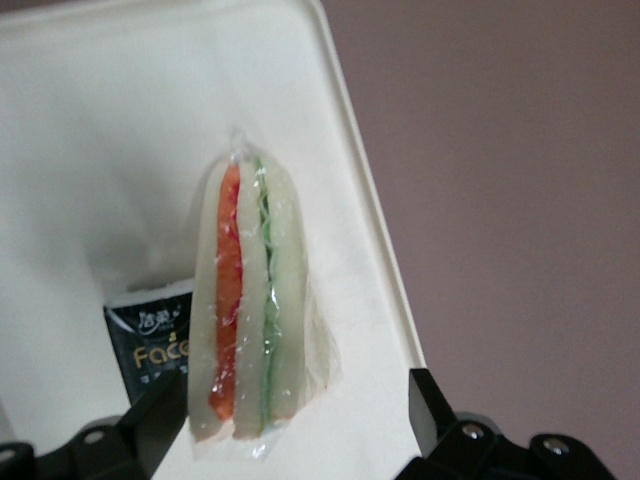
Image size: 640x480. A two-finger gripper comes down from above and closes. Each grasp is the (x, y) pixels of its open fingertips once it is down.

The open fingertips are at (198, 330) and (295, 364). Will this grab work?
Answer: No

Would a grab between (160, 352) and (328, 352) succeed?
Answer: Yes

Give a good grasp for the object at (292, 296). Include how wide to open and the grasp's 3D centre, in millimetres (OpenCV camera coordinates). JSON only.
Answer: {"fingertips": [[165, 327], [324, 329]], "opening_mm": 82, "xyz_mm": [-40, 46, 202]}

